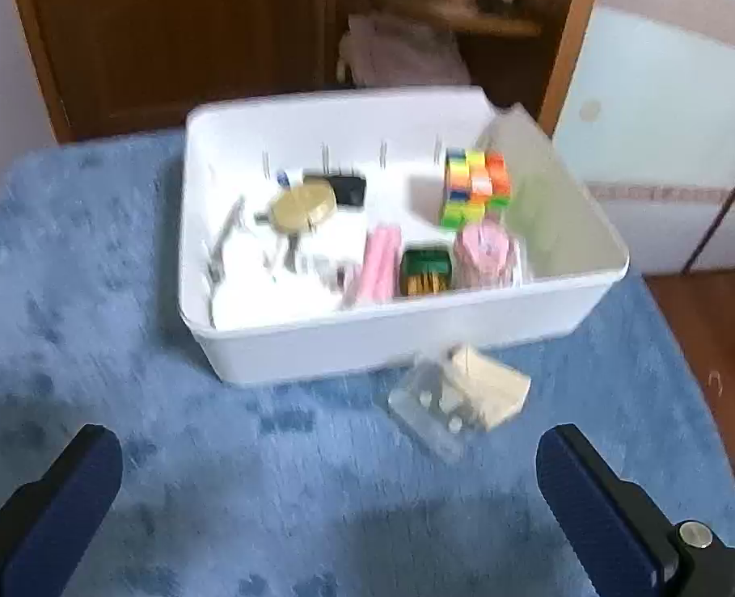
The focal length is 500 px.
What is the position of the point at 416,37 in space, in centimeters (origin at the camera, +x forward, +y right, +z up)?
(110.2, 13.0, 63.9)

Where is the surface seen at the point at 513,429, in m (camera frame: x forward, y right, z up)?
(0.329, 0.102, -0.091)

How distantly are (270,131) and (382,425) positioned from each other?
276 millimetres

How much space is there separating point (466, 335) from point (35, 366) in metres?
0.323

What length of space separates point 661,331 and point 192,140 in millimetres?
438

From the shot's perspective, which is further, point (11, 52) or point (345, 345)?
point (11, 52)

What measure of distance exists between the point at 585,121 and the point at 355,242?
730 mm

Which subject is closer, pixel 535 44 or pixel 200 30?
pixel 535 44

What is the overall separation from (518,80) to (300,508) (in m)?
0.876

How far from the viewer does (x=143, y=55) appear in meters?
1.181

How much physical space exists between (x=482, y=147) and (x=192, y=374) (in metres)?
0.359

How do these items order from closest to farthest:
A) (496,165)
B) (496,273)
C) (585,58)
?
1. (496,273)
2. (496,165)
3. (585,58)

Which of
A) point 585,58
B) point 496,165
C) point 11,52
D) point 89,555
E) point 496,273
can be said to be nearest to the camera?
point 89,555

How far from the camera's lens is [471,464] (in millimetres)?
311

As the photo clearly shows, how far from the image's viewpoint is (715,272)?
4.689 feet

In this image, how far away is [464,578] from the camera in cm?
26.3

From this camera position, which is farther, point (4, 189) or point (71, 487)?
point (4, 189)

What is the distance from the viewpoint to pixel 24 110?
107.5cm

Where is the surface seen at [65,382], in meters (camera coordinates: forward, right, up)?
(0.314, -0.221, -0.064)

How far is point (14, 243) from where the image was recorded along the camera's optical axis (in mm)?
390

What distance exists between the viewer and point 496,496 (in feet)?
0.977

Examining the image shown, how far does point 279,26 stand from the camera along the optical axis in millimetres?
1199

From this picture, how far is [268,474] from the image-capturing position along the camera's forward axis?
29.5 centimetres
